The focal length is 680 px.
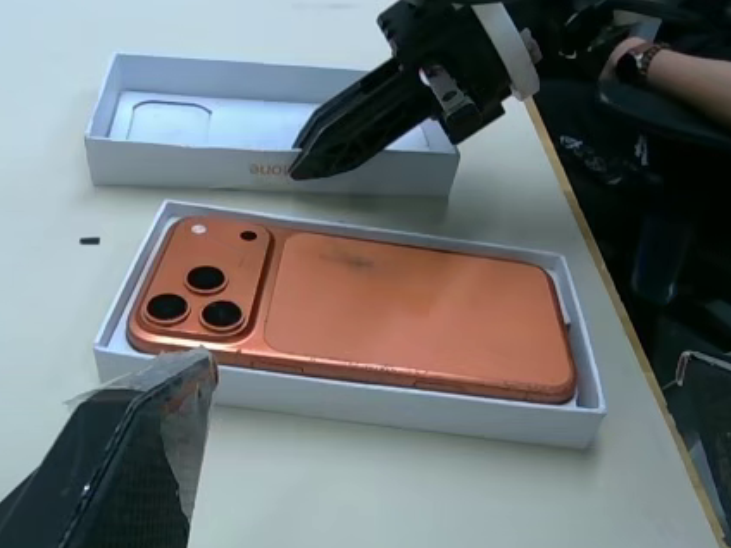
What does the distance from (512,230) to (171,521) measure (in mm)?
279

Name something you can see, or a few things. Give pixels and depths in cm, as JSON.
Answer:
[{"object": "lid", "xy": [268, 168], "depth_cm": 32.5}]

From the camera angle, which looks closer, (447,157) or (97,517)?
(97,517)

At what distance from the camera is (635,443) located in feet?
0.792

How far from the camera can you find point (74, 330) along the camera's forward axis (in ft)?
0.812

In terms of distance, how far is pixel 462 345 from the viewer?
0.824 feet

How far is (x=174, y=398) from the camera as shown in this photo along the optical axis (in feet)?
0.275

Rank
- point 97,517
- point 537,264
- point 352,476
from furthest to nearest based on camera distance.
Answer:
point 537,264 > point 352,476 > point 97,517

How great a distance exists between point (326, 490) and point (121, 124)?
0.781 feet

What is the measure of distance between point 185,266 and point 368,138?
0.347 feet

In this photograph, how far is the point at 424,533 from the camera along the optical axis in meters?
0.203

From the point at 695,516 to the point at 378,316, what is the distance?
5.15 inches

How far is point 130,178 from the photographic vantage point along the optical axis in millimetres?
318

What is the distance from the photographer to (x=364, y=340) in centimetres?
24.5

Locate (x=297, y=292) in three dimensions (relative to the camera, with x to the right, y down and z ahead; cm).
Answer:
(-2.6, 0.7, 26.2)

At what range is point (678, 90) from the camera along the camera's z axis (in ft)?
2.939

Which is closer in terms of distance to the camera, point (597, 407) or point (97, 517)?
point (97, 517)

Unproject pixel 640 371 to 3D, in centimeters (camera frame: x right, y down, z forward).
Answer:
(11.2, 4.0, 27.2)
